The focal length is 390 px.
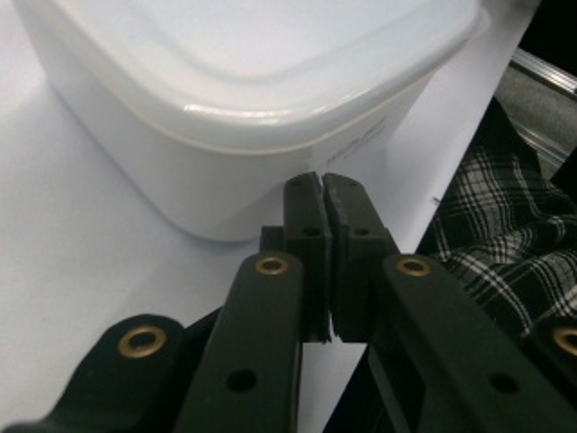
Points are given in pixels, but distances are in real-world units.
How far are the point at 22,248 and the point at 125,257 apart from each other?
3.0 cm

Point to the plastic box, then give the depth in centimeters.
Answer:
[255,100], 7.5 centimeters

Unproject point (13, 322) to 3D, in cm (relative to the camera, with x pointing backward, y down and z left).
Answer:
(-10.9, 2.9, 7.6)

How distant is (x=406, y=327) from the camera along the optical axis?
6.3 centimetres

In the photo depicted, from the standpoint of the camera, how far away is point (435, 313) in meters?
0.062

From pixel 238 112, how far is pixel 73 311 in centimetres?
8.2

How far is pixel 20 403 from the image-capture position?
0.328 ft

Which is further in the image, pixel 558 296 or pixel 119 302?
pixel 558 296

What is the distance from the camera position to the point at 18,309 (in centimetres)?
11.1

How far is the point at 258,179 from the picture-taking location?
9.3 cm

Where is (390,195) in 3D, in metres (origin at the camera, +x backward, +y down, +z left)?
(-0.161, -0.009, -0.042)

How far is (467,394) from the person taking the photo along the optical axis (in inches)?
1.90

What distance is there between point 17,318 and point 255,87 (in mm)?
94

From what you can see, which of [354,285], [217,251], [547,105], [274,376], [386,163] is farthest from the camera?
[547,105]

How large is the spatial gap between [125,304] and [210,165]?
0.193 ft

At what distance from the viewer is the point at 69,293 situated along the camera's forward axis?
4.55 inches

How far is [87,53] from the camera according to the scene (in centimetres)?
7.7

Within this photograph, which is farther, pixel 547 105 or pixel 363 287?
pixel 547 105
